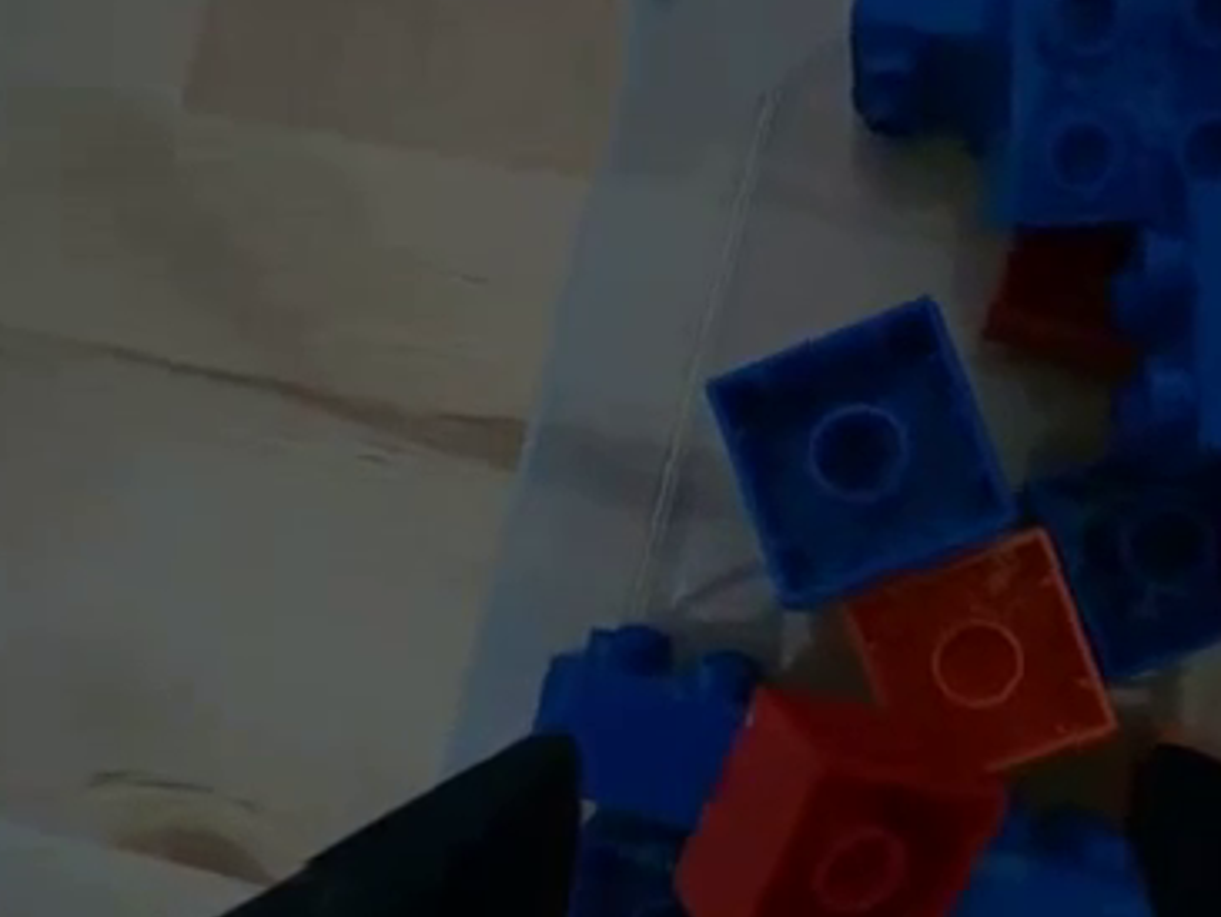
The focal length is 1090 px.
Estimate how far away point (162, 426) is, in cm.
20.2
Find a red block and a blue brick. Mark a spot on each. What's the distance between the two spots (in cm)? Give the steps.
Red block: pixel (848, 821), depth ≈ 13.4 cm
Blue brick: pixel (848, 413), depth ≈ 14.3 cm
Gap in the image plane ≈ 5.2 cm
Depth gap = 14.3 - 13.4 = 0.9 cm
Total distance = sqrt(gap in the image plane^2 + depth gap^2) = sqrt(5.2^2 + 0.9^2) = 5.3 cm
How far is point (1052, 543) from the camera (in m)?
0.158
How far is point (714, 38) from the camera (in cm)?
19.0
